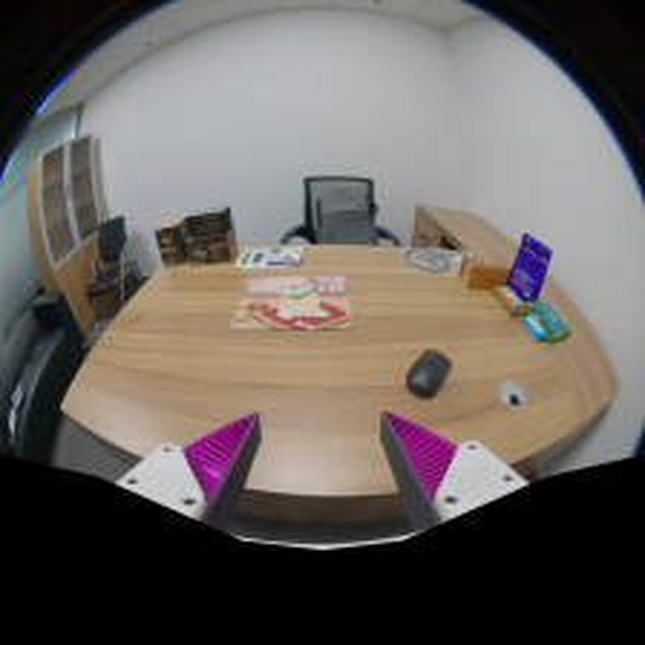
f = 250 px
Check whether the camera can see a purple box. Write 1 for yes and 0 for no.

1

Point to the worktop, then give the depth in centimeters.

203,361, 43 cm

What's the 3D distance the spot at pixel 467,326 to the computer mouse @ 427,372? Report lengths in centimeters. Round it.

I get 22 cm.

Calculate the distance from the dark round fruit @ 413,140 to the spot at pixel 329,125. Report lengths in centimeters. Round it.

I can't find the dark round fruit in this picture.

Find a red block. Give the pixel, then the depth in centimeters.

I can't tell, because I don't see any red block.

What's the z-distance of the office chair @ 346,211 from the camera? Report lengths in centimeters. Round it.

Maybe 130 cm.

